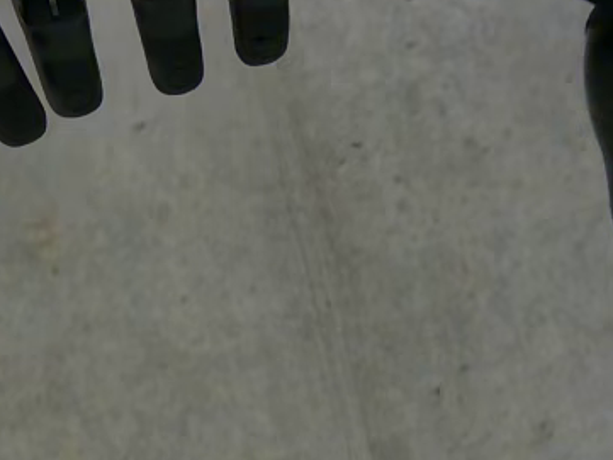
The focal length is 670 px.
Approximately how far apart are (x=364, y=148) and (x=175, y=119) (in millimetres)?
193

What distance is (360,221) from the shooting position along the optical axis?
693 millimetres

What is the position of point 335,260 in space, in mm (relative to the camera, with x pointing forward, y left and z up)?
(682, -29, -32)

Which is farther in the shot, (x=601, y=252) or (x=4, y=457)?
(x=601, y=252)

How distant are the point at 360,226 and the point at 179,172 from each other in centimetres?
19.1

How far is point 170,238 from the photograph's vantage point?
63.9 centimetres

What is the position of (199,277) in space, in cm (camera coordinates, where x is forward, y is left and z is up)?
(64.3, 10.4, -4.7)

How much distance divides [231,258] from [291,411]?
0.16 m

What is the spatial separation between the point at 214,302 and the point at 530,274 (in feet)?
1.15

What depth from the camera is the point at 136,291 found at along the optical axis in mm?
626

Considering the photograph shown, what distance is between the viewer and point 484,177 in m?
0.74

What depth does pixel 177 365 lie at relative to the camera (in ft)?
2.06

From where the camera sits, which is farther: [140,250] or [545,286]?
[545,286]

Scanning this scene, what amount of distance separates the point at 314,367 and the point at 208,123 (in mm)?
264

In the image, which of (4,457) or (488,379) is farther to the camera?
(488,379)

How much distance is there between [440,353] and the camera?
705 mm

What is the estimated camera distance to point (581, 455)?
0.74 m

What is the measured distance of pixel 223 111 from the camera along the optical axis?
2.181 ft

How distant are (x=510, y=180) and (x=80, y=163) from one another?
0.45 m

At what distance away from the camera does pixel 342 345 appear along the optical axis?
67.6 cm

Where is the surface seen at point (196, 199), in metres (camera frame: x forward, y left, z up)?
(0.650, 0.107, 0.029)
